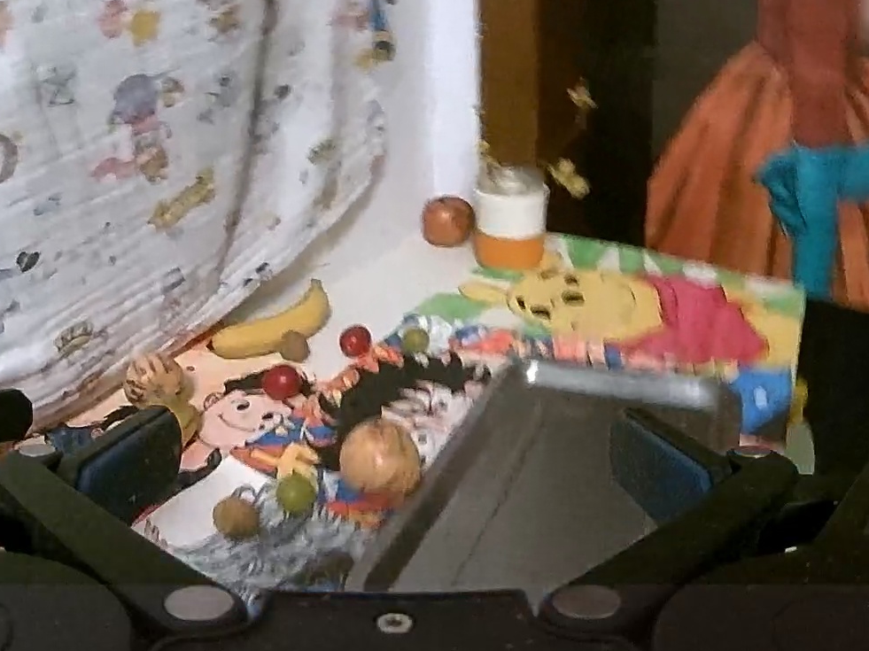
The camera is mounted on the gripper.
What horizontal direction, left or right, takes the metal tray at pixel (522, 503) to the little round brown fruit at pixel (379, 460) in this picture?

left

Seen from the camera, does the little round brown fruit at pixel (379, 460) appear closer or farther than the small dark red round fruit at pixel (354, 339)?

closer

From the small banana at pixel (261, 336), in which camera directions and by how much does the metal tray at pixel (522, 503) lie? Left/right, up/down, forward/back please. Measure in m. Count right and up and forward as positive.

[+0.203, -0.089, -0.182]

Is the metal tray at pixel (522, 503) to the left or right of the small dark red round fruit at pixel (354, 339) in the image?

right

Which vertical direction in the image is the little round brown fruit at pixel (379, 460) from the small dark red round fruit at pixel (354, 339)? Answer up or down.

down

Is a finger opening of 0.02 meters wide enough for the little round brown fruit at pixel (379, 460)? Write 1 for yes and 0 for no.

0

